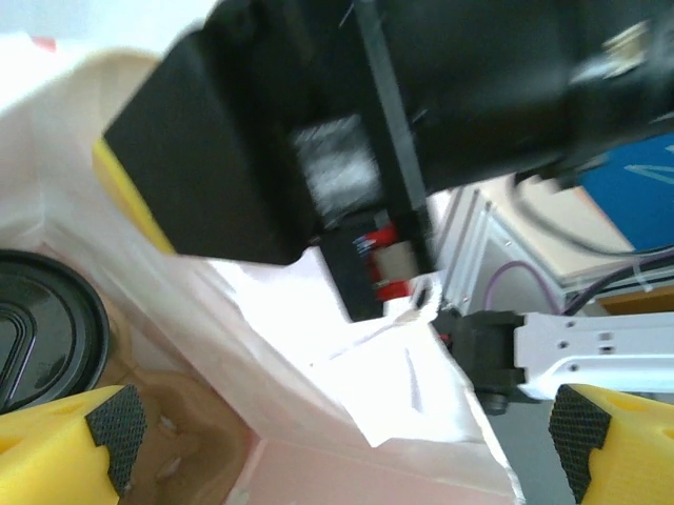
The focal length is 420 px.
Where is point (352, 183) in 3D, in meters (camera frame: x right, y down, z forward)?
(0.003, -0.012, 0.076)

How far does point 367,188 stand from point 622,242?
0.668 m

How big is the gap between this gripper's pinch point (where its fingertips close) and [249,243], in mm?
46

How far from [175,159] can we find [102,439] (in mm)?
62

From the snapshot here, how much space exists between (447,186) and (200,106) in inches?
2.31

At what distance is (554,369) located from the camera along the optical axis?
323 millimetres

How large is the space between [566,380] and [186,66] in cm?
34.3

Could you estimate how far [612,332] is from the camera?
0.307 meters

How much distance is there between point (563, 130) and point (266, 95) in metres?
0.063

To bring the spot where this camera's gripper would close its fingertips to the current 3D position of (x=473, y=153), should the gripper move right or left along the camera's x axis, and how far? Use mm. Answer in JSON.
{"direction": "right", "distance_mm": 28}

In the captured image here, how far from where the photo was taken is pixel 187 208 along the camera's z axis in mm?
105

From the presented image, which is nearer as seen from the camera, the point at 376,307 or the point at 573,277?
the point at 376,307

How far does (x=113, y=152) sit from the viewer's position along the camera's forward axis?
0.334 feet

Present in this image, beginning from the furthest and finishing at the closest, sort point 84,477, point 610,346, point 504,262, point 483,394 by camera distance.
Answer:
point 504,262
point 483,394
point 610,346
point 84,477

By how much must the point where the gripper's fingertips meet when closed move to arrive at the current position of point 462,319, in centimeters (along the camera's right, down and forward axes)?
(11.8, 3.0, 30.1)

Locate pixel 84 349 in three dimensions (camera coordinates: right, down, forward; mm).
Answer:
(-123, 48, 200)

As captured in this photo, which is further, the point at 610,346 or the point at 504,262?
the point at 504,262

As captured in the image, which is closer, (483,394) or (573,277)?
(483,394)

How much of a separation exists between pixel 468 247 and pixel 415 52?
0.538 m

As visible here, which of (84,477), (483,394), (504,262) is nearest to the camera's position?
(84,477)

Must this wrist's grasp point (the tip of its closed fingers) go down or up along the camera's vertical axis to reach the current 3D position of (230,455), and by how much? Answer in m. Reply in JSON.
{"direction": "down", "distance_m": 0.124}

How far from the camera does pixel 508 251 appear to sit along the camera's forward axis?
64.5 centimetres

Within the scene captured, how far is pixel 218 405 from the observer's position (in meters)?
0.325

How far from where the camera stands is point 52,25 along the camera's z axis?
0.355 m

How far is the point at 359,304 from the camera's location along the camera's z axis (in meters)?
0.090

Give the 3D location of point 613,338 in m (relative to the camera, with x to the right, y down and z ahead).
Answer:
(0.205, 0.064, 0.305)

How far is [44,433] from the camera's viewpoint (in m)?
0.070
